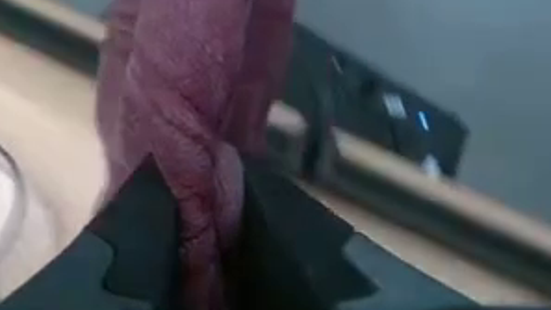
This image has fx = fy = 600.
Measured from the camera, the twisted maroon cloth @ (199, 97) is 9.3 centimetres away.
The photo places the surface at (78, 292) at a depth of 6.0 centimetres.
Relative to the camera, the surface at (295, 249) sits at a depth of 7.5 centimetres.
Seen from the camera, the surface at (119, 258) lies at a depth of 6.7 centimetres.
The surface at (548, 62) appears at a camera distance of 128.3 centimetres.
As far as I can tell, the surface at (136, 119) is 9.4 centimetres from the camera.
